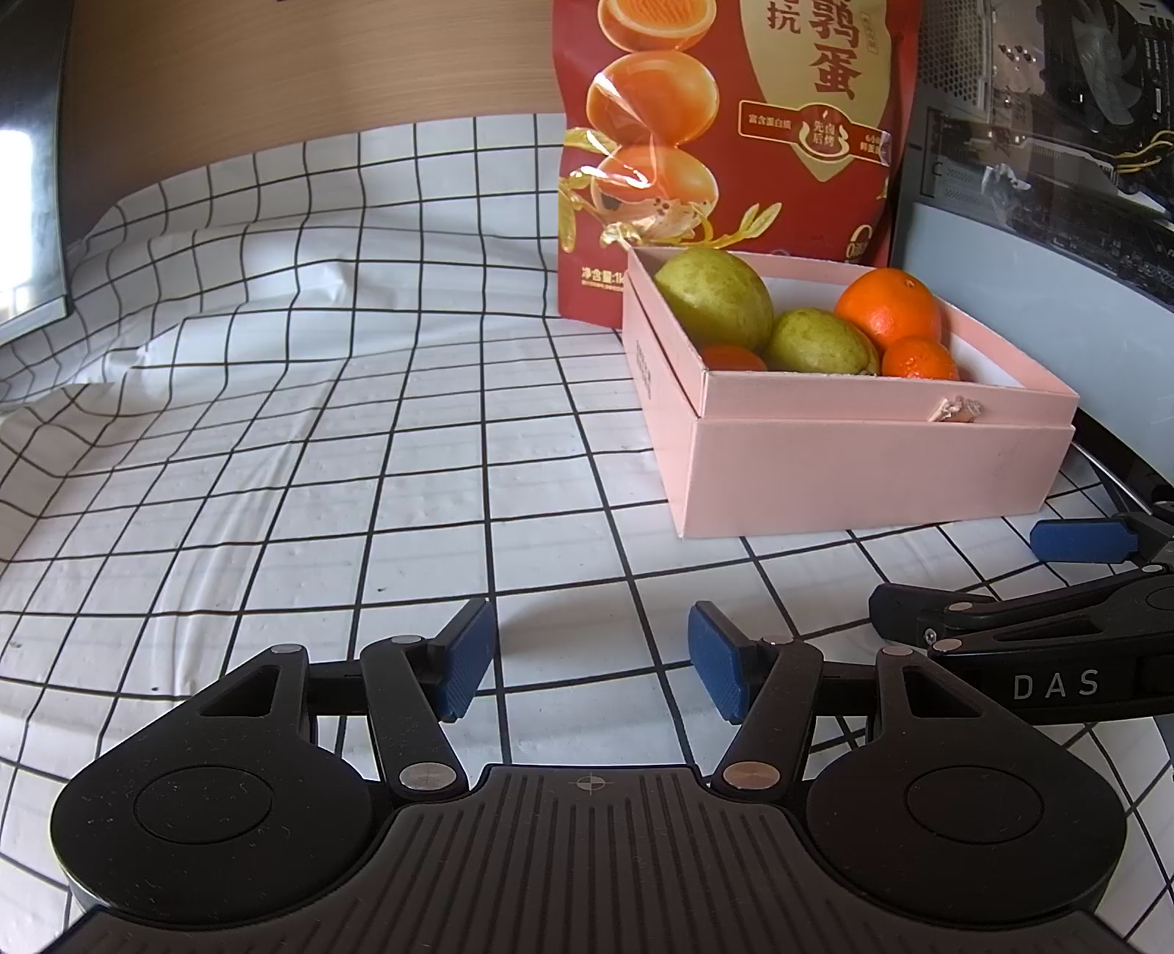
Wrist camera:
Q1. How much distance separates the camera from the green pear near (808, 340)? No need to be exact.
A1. About 244 mm.

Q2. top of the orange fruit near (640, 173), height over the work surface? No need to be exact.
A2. Its top is 129 mm up.

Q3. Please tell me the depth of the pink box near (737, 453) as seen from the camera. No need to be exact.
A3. About 180 mm.

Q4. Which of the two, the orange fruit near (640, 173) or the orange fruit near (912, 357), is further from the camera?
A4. The orange fruit near (640, 173), by depth.

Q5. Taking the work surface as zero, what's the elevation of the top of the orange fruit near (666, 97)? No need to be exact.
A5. It reaches 194 mm.

